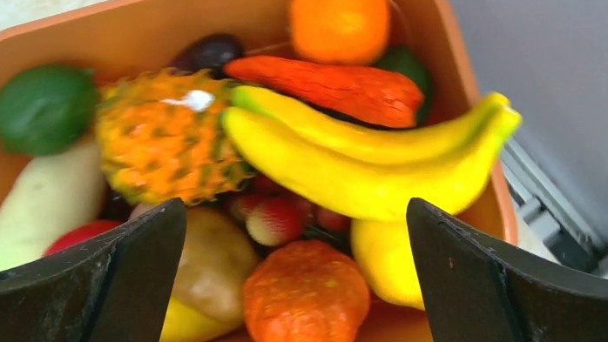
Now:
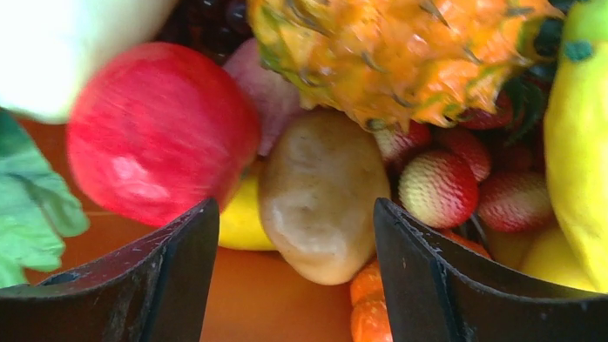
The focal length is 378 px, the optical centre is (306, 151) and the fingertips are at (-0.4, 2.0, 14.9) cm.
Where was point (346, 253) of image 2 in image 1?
[223, 280]
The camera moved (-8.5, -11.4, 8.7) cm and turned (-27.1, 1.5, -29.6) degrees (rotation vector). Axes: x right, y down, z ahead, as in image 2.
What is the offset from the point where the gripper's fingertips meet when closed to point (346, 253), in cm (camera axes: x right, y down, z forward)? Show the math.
Match in image 1: (223, 280)
Lens distortion: small
Corrected for the turn = (223, 280) rotated by (27.1, -1.5, 29.6) degrees = (208, 45)
Parallax in y = 45 − 253 = -208 px
Pixels from centre = 45 − 151 = -106 px
Depth = (focal length × move down − pixels from centre × move ahead) / parallax = (378 × (-11.4) − (-106) × 8.7) / (-208) = (-4309.2 − (-922.2)) / (-208) = -3387 / (-208) = 16.3 cm
Right of the camera = (x − centre x) × depth / focal length = (346 − 306) × 16.3 / 378 = 1.7 cm
Down from the camera = (y − centre y) × depth / focal length = (253 − 151) × 16.3 / 378 = 4.4 cm
From the fingertips = (right, down, depth) − fingertips = (1.7, 4.4, 16.3) − (-0.4, 2.0, 14.9) = (2.1, 2.4, 1.4) cm
Between the fingers? no
